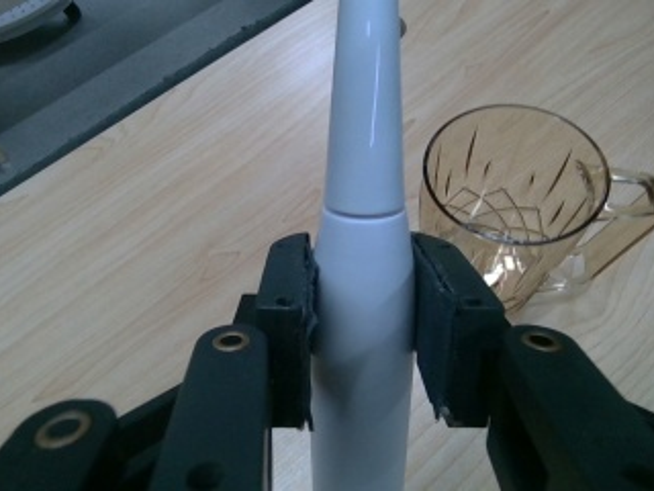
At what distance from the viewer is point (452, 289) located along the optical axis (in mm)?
81

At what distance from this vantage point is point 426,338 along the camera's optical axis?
3.55 inches

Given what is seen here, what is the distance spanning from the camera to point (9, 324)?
0.298 metres

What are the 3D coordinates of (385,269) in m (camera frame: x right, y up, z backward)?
(0.012, -0.005, -0.090)

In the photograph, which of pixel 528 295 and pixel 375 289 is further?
pixel 528 295

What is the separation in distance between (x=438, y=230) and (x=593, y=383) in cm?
14.4

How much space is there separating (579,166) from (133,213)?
0.962 feet

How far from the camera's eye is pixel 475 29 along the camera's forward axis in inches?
15.54

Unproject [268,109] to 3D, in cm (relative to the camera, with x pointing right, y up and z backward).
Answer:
(-4.9, 11.5, -37.3)

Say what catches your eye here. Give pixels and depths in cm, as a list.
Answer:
- smooth white tapered toothbrush [362,256]: 8.9 cm

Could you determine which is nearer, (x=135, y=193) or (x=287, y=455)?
(x=287, y=455)

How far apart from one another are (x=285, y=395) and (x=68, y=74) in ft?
5.423

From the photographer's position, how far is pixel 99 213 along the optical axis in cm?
33.8

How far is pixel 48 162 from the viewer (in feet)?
3.979

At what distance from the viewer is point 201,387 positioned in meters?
0.061

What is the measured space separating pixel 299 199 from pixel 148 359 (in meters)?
0.148

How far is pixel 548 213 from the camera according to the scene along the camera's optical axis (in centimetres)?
24.4

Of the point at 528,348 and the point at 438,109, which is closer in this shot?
the point at 528,348
